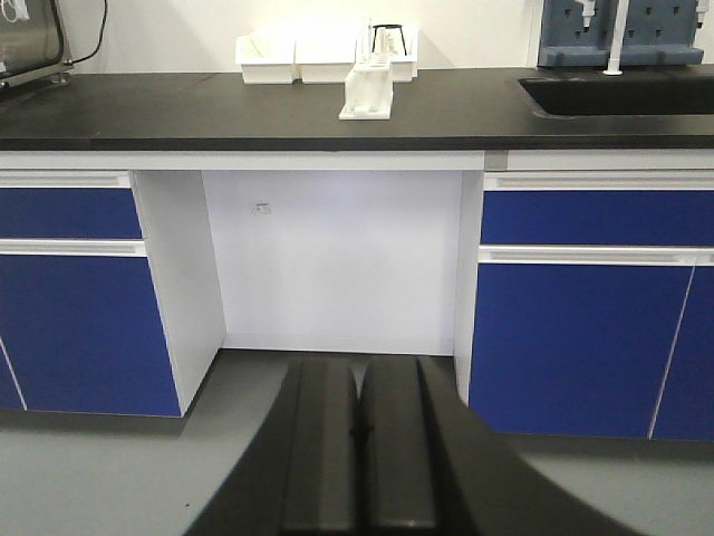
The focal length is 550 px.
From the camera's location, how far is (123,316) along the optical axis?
1200 millimetres

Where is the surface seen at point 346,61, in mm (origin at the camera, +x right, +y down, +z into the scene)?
(-25, -474, 1405)

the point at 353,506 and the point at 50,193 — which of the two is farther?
the point at 50,193

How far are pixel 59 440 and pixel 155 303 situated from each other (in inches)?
19.64

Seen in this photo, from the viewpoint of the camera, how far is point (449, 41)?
1.57m

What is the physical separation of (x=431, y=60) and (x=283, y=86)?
462 mm

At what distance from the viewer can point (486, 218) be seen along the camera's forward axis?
102.3 cm

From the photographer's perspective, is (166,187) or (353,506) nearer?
(353,506)

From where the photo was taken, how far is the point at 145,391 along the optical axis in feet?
4.22

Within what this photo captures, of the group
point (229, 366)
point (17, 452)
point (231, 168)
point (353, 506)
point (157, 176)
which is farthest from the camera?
point (229, 366)

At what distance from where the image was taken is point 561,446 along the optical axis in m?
1.27

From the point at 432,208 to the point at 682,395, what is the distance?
0.67 m

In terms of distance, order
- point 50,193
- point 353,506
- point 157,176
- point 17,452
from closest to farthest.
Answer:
1. point 353,506
2. point 50,193
3. point 157,176
4. point 17,452

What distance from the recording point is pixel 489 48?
1569 millimetres

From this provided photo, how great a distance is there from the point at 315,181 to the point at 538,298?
2.018 feet

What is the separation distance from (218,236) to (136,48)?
0.66 metres

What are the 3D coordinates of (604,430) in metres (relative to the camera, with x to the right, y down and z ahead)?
(0.528, 0.387, 1.190)

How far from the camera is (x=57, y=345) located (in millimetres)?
1252

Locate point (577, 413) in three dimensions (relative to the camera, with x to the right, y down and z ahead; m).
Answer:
(0.467, 0.348, 1.179)

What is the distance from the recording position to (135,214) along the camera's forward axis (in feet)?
3.59

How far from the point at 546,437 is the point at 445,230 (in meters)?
0.54

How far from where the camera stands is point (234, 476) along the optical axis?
0.249 ft

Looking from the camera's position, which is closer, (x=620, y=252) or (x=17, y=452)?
(x=620, y=252)
